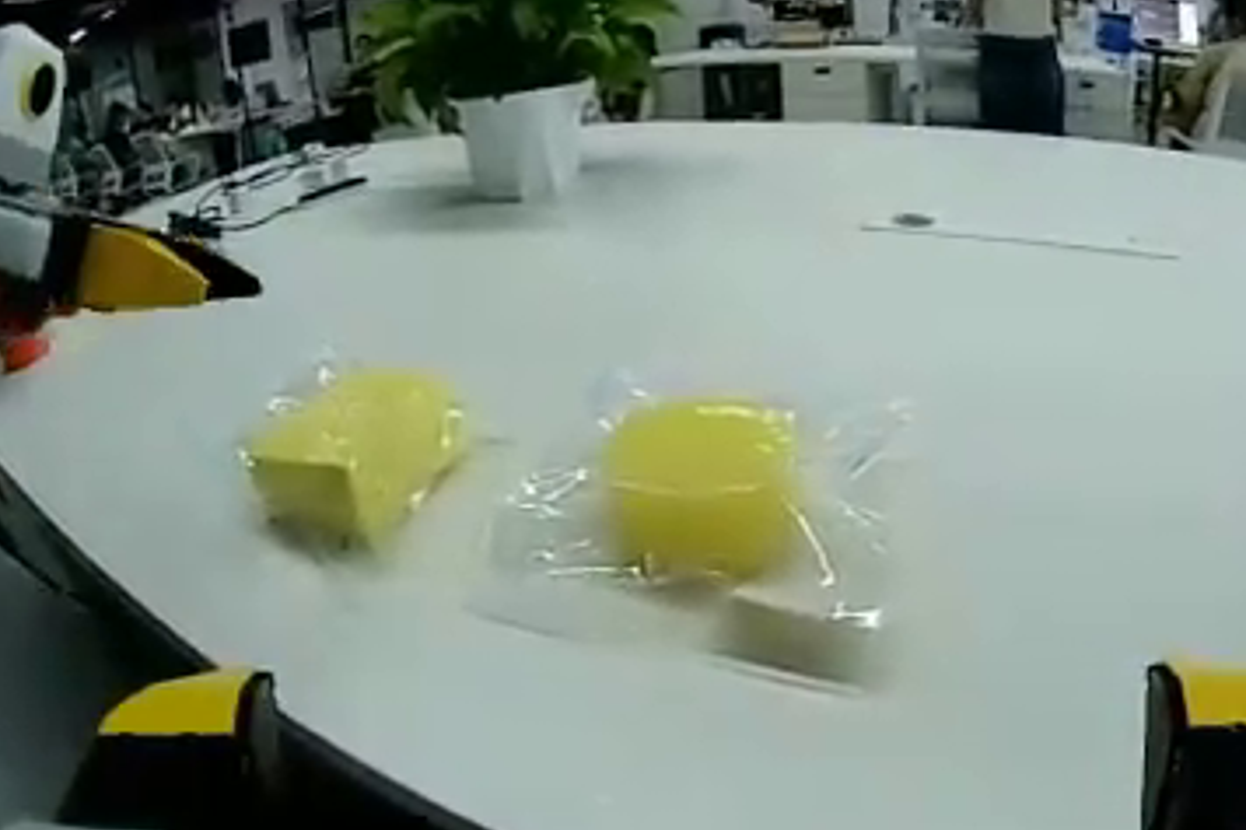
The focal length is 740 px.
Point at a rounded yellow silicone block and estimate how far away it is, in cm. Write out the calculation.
Pixel: (701, 481)
Opposite edges: (610, 490), (796, 490)
Apparent size = 796 - 610 = 186 px
Actual size ≈ 6.7 cm
Depth = focal length · actual size / apparent size = 740 · 6.7 / 186 = 26.7 cm
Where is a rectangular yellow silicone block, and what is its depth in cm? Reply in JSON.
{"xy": [344, 464], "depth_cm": 27.2}
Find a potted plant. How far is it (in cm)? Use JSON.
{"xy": [502, 36], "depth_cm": 72.2}
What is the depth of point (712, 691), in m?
0.218
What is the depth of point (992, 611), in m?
0.236
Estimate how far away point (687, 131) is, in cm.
118.1
